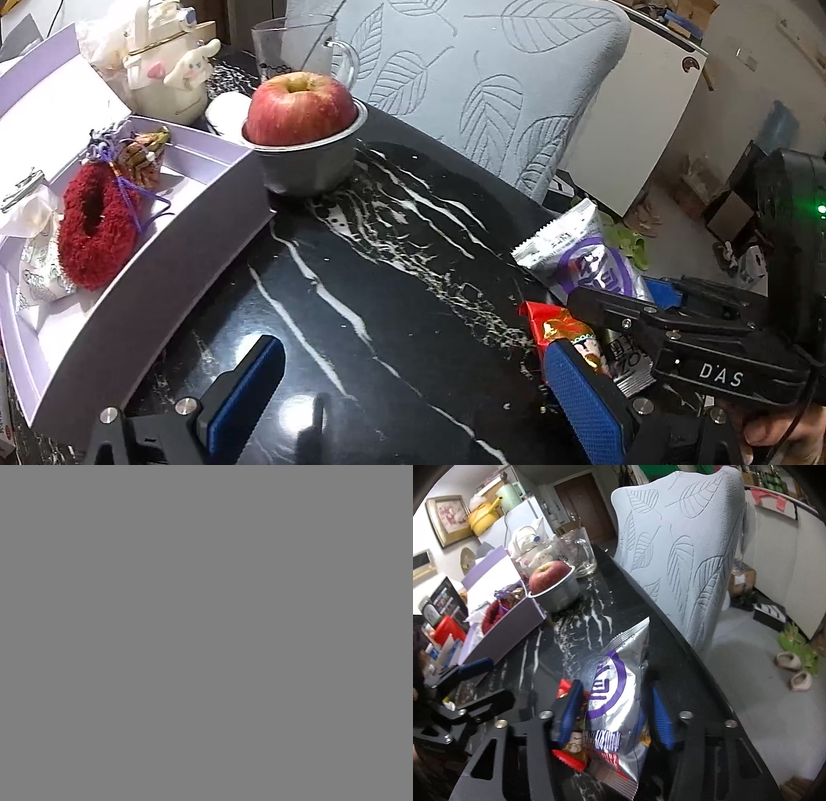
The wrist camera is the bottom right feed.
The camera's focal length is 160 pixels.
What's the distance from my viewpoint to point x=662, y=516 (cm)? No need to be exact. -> 27
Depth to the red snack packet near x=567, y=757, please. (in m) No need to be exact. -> 0.09
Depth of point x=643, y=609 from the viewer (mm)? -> 206
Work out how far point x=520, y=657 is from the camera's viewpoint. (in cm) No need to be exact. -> 23
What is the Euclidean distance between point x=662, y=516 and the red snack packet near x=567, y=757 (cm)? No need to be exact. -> 43
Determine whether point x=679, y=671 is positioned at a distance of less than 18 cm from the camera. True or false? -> true
